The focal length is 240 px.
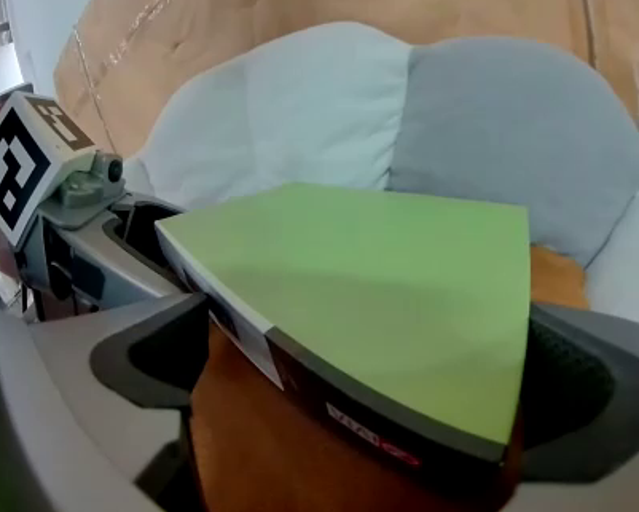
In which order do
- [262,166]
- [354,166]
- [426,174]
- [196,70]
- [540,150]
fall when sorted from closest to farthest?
[540,150] → [426,174] → [354,166] → [262,166] → [196,70]

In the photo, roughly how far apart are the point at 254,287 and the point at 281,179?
7.62 inches

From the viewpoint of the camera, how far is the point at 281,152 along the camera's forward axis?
26.8 cm

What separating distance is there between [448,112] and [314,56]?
17.5 centimetres

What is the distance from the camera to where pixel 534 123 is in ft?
0.39

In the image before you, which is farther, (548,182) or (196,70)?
(196,70)

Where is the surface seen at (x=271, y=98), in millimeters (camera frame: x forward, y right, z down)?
(257, -66, -192)

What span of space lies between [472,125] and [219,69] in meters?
0.36

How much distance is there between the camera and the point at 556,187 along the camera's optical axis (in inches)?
4.65

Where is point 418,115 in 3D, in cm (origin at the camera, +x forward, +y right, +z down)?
(19.3, 9.6, -13.4)

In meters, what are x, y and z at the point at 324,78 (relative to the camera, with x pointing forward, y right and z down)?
(0.221, 0.000, -0.196)

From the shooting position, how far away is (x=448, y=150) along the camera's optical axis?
177 millimetres

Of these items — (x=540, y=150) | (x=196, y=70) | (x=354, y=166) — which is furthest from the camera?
(x=196, y=70)

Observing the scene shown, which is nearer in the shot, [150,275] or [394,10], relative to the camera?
[150,275]

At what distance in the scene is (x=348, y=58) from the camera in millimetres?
205

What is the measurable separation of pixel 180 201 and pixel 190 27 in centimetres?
36.4

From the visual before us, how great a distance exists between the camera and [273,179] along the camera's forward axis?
0.28 m

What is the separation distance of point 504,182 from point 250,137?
291 millimetres

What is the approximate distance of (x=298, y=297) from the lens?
0.11m

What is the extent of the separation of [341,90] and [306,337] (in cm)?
24.3

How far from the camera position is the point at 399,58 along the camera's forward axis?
18.5 cm

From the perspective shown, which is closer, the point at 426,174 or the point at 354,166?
the point at 426,174

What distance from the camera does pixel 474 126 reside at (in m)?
0.15
